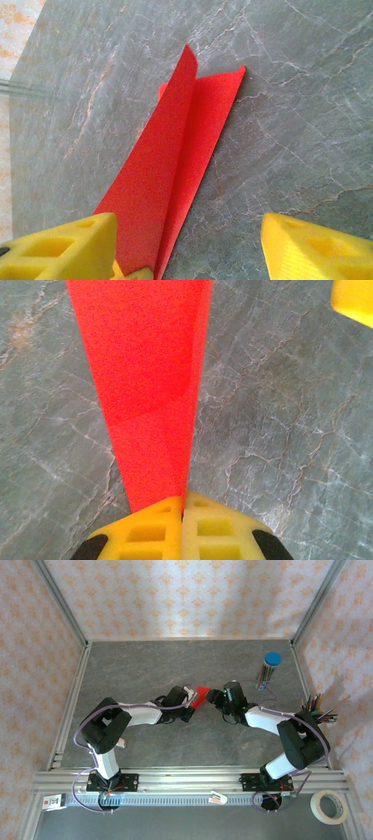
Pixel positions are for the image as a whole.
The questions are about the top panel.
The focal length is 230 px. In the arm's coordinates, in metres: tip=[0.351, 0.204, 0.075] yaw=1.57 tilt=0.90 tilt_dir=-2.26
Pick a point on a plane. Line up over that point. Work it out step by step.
Plane: at (169, 168)
Spot straight below the gripper: (257, 202)
Error right in the image ≈ -0.053 m
Error up in the image ≈ 0.019 m
Image right, in the arm's axes = (cos(yaw), sin(yaw)) = (cos(1.57), sin(1.57)) = (0.001, 1.000)
Image up, in the arm's axes = (-sin(yaw), cos(yaw)) = (-1.000, 0.001)
Move = error right × image right + error up × image up = -0.053 × (0.001, 1.000) + 0.019 × (-1.000, 0.001) = (-0.019, -0.053) m
Target = tip + move = (0.351, 0.204) + (-0.019, -0.053) = (0.332, 0.151) m
Length of the move = √((-0.019)² + (-0.053)²) = 0.056 m
Lined up before moving (within 0.02 m)? 0.056 ≥ 0.02, so no
